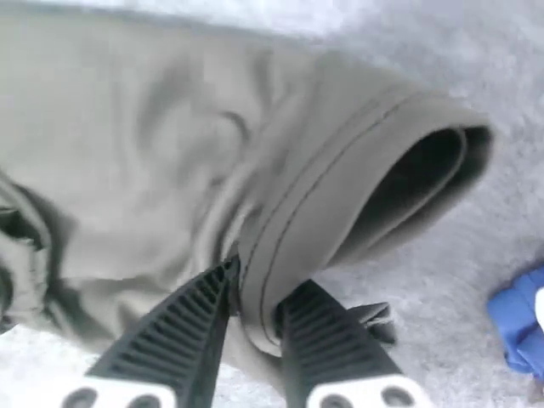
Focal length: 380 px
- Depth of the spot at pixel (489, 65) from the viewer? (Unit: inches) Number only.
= 6.0
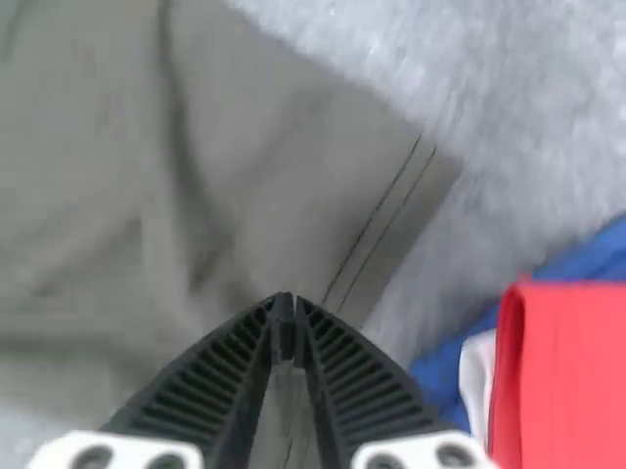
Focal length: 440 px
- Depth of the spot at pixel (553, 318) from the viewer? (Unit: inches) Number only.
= 5.8
